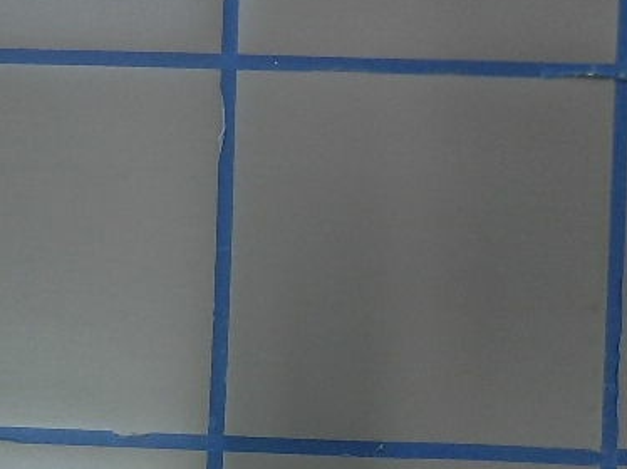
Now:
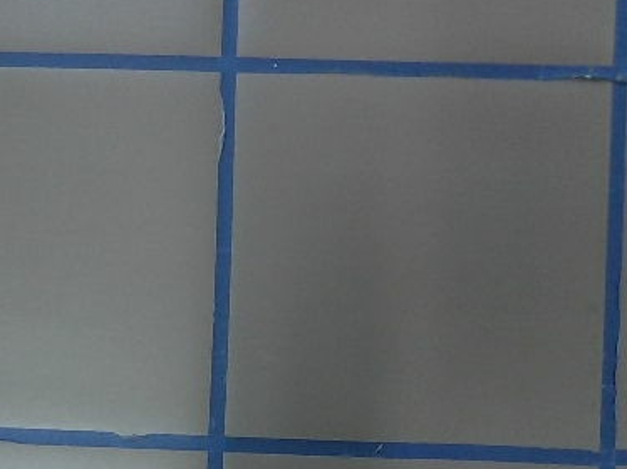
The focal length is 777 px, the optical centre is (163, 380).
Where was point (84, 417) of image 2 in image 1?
[83, 417]
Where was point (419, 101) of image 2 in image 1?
[421, 99]
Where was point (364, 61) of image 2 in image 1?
[365, 58]
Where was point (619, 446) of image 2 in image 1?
[621, 446]
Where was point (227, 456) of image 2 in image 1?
[226, 455]
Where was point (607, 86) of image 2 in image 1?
[610, 84]
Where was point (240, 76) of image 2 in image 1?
[240, 73]
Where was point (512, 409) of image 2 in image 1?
[513, 409]
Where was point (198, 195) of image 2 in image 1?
[198, 193]
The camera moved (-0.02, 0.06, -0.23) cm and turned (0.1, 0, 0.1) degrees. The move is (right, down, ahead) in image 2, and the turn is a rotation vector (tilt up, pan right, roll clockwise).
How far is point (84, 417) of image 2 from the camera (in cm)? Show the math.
Same point in image 1: (83, 417)
Lens distortion: small
With the camera's turn undone = (83, 417) rotated by (-0.1, 0, -0.1) degrees = (83, 418)
Shift in x = 83 − 84 = -1 px, too small to triangulate
Estimated depth ≈ 48.8 cm
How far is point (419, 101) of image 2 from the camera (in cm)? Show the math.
Same point in image 1: (421, 99)
Lens distortion: small
With the camera's turn undone = (421, 99) rotated by (-0.1, 0, -0.1) degrees = (420, 100)
Shift in x = 420 − 419 = 1 px, too small to triangulate
Estimated depth ≈ 48.4 cm
